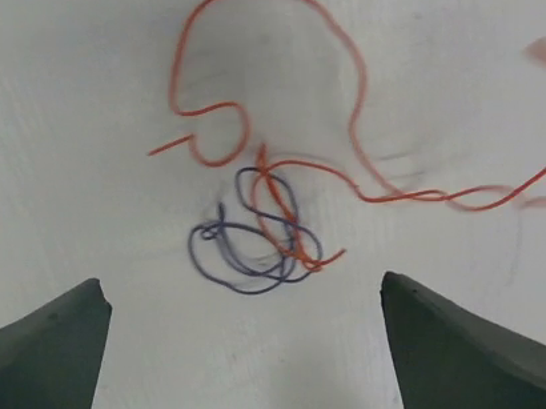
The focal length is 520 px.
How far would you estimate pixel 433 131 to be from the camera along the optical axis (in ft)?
0.84

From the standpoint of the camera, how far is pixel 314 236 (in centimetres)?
27.2

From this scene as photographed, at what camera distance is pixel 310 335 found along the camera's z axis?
29.3cm

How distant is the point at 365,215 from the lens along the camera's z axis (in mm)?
270

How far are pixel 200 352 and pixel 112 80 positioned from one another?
0.15 m

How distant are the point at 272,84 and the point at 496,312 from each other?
18.0 cm

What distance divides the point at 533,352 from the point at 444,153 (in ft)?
0.60

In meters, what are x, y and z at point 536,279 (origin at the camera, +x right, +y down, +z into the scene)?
(0.145, 0.041, 0.290)

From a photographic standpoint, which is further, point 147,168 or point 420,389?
point 147,168

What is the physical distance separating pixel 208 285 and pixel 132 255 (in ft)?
0.14

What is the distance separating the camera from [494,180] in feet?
0.88

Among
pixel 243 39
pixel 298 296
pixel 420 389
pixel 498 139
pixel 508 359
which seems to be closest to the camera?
pixel 508 359

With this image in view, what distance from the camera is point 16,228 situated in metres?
0.26

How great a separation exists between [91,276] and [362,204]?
0.483 ft

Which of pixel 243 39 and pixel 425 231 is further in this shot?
pixel 425 231

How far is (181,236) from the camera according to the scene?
0.27 metres

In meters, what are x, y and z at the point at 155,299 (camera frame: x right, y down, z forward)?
(-0.064, 0.051, 0.278)

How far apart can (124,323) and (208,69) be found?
144mm

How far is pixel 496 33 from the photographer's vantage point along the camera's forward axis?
244 millimetres

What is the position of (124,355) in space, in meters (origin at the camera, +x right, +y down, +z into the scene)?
(-0.085, 0.086, 0.289)

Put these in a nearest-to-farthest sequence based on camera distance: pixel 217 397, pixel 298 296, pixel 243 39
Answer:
pixel 243 39 → pixel 298 296 → pixel 217 397

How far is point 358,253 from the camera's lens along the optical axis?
10.91 inches

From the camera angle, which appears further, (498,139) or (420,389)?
(498,139)
